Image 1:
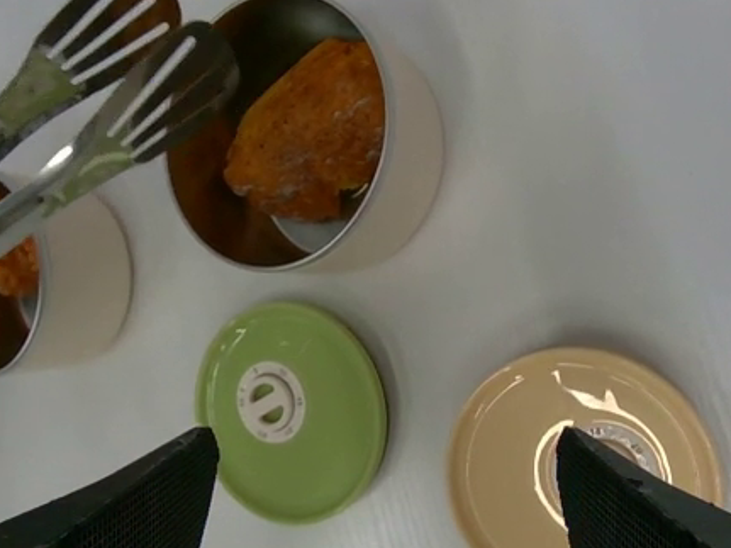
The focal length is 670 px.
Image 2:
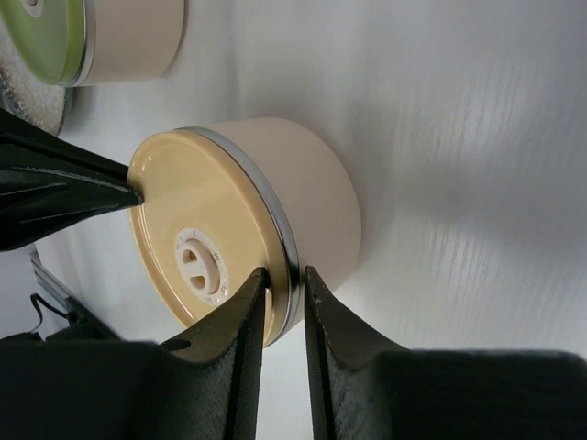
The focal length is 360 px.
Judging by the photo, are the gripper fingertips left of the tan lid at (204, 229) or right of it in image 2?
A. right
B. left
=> A
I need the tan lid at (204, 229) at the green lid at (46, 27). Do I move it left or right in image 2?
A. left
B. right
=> A
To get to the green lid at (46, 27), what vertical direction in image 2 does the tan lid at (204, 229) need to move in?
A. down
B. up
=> B
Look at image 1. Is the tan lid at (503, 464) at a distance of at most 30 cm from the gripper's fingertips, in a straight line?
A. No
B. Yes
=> B
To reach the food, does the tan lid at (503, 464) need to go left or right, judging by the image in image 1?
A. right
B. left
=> B
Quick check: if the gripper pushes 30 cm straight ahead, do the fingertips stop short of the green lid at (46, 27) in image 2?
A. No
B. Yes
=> A
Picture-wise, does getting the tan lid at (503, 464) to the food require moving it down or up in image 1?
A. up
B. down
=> A
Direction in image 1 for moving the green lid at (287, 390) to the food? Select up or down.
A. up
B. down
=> A
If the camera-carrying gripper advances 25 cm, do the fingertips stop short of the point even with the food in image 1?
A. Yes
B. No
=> B
